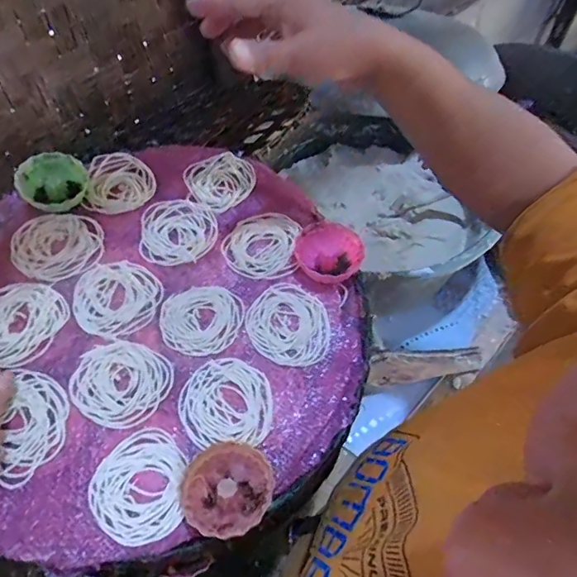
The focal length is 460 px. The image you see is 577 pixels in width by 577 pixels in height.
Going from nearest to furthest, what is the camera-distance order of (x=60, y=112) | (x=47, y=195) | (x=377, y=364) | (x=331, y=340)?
(x=331, y=340)
(x=47, y=195)
(x=377, y=364)
(x=60, y=112)

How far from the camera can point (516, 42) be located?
3.016 feet

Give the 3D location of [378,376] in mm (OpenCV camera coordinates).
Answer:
(125, 122, 646)

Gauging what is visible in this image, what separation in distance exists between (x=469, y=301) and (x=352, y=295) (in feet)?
1.356

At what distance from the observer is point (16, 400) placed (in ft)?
1.153

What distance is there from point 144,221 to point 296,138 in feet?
1.705

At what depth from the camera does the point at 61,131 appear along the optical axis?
0.747 m

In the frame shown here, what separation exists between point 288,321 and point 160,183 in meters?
0.202

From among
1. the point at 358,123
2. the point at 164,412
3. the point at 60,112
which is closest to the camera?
the point at 164,412

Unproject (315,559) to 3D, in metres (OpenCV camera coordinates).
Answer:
(0.020, 0.202, 0.347)

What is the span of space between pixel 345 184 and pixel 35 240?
1.737ft

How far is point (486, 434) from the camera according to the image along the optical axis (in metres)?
0.288

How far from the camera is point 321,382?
376 mm

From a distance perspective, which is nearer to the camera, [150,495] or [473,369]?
[150,495]

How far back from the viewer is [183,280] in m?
0.420

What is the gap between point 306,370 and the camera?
0.382m

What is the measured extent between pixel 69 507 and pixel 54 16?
0.629m

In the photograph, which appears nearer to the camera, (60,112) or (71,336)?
(71,336)

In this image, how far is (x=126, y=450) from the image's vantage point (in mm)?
340

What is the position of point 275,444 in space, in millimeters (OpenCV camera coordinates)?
(-10, 117, 350)

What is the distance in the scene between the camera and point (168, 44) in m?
0.787

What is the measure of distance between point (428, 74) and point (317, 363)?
0.242 meters
